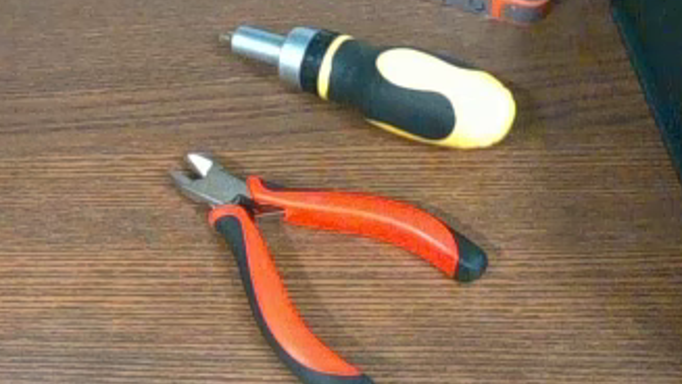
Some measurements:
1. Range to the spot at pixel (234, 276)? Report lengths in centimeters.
About 22.5 cm from the camera.
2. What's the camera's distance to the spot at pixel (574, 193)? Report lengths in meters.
Maybe 0.250 m.
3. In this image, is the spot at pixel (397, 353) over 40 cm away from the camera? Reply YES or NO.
NO
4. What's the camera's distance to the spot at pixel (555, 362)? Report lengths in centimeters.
The camera is 21.3 cm from the spot at pixel (555, 362).
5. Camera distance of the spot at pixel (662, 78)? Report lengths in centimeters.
The depth is 27.0 cm.
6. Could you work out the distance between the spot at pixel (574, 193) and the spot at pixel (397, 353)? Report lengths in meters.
approx 0.087 m
